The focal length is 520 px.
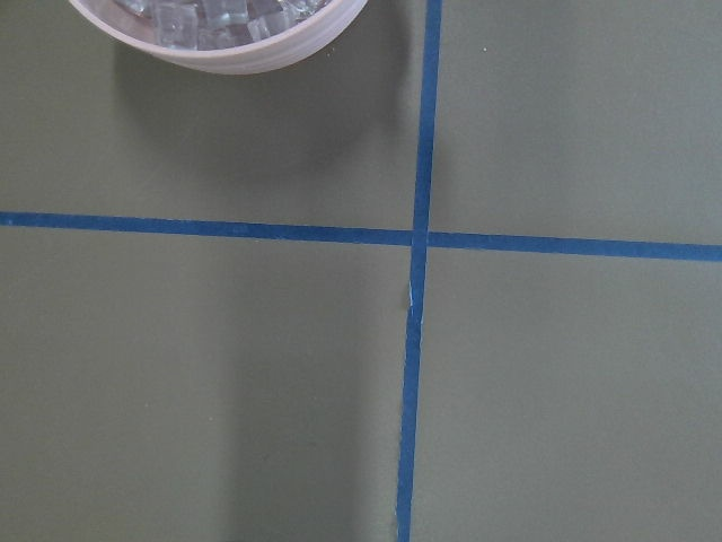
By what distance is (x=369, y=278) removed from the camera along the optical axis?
34.3 centimetres

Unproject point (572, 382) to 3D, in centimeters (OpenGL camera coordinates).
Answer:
(13.3, -7.1, -33.0)

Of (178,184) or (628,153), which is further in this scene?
(178,184)

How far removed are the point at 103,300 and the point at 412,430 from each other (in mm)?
228

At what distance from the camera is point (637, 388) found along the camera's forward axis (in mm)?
327

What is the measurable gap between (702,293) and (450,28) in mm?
232

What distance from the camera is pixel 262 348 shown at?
34.9 centimetres

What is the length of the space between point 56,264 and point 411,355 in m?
0.25

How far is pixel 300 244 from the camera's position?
348mm

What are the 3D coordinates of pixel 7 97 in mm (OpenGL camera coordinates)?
(-254, 123, -371)

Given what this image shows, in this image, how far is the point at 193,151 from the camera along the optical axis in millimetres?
357

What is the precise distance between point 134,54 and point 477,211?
0.26 metres

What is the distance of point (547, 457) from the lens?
0.33 m

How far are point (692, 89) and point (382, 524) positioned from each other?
0.34m

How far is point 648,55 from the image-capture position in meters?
0.33

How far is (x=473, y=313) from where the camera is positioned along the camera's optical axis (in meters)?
0.34

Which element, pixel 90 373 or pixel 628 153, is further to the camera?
pixel 90 373

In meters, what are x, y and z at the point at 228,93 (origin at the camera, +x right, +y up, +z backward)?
(-0.091, 0.120, -0.355)

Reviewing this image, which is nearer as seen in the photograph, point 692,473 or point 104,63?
point 692,473

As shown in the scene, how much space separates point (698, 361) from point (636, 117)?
0.16 meters

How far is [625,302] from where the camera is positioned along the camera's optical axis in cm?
32.8
